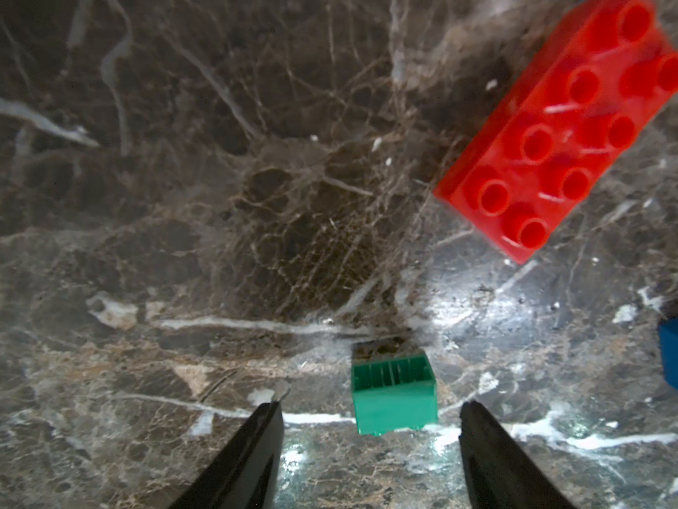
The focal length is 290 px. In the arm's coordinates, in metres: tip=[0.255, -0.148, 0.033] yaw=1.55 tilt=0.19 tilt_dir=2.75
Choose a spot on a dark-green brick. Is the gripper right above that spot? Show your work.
Dark-green brick: at (391, 391)
Going straight down, the gripper lands at: (368, 394)
Error right in the image ≈ 0.009 m
Error up in the image ≈ 0.001 m
Image right, in the arm's axes = (cos(yaw), sin(yaw)) = (cos(1.55), sin(1.55)) = (0.021, 1.000)
Image up, in the arm's axes = (-sin(yaw), cos(yaw)) = (-1.000, 0.021)
Move = error right · image right + error up · image up = 0.009 · (0.021, 1.000) + 0.001 · (-1.000, 0.021) = (-0.001, 0.009) m
Goal = tip + move = (0.255, -0.148) + (-0.001, 0.009) = (0.254, -0.139) m
Length of the move = √((-0.001)² + 0.009²) = 0.009 m
Lined up (within 0.02 m)? 0.009 < 0.02, so yes
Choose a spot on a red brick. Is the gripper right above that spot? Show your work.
Red brick: at (556, 132)
Going straight down, the gripper lands at: (368, 394)
Error right in the image ≈ 0.052 m
Error up in the image ≈ 0.083 m
Image right, in the arm's axes = (cos(yaw), sin(yaw)) = (cos(1.55), sin(1.55)) = (0.021, 1.000)
Image up, in the arm's axes = (-sin(yaw), cos(yaw)) = (-1.000, 0.021)
Move = error right · image right + error up · image up = 0.052 · (0.021, 1.000) + 0.083 · (-1.000, 0.021) = (-0.082, 0.054) m
Goal = tip + move = (0.255, -0.148) + (-0.082, 0.054) = (0.173, -0.094) m
Length of the move = √((-0.082)² + 0.054²) = 0.098 m
Lined up (within 0.02 m)? 0.098 ≥ 0.02, so no
